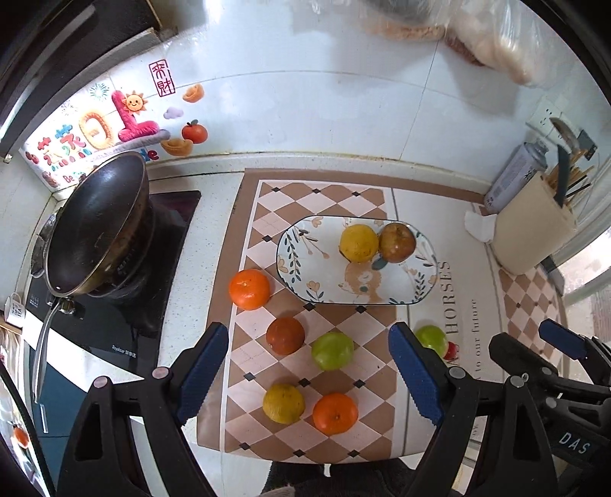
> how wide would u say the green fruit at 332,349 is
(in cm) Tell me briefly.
The green fruit at 332,349 has a width of 5.9 centimeters.
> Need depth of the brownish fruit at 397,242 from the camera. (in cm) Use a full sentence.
The distance from the camera to the brownish fruit at 397,242 is 35.0 centimeters.
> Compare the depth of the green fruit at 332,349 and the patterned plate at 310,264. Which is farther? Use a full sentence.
Comparing how far the green fruit at 332,349 and the patterned plate at 310,264 are from the camera, the farther is the patterned plate.
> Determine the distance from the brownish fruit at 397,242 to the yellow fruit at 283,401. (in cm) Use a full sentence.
The brownish fruit at 397,242 and the yellow fruit at 283,401 sit about 28.7 centimeters from each other.
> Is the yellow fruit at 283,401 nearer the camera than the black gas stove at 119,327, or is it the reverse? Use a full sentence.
Of the yellow fruit at 283,401 and the black gas stove at 119,327, the one in front from the camera's view is the yellow fruit.
